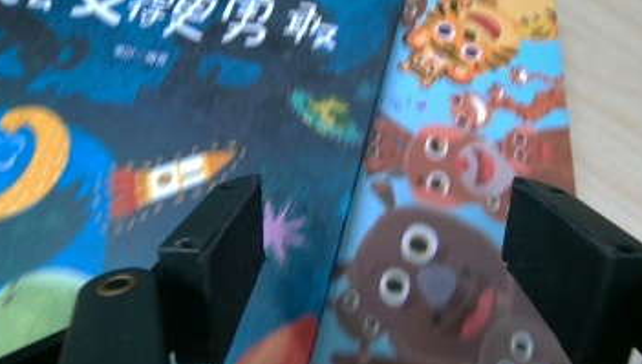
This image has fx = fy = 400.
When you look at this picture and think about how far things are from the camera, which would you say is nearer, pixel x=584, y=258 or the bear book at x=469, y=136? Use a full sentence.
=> Looking at pixel x=584, y=258 and the bear book at x=469, y=136, the camera sits closer to pixel x=584, y=258.
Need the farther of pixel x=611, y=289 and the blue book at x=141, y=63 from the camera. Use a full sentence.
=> Seen from the camera, of pixel x=611, y=289 and the blue book at x=141, y=63 the further one is the blue book at x=141, y=63.
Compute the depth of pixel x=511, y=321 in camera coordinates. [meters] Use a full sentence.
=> In this image, the depth of pixel x=511, y=321 is roughly 0.116 m.
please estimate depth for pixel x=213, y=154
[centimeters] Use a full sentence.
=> Pixel x=213, y=154 appears at a camera distance of 14.1 cm.
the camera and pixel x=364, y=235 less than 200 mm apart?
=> Yep.
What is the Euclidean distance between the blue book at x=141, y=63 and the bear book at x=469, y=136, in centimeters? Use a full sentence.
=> The actual distance between the blue book at x=141, y=63 and the bear book at x=469, y=136 is close to 12.9 cm.
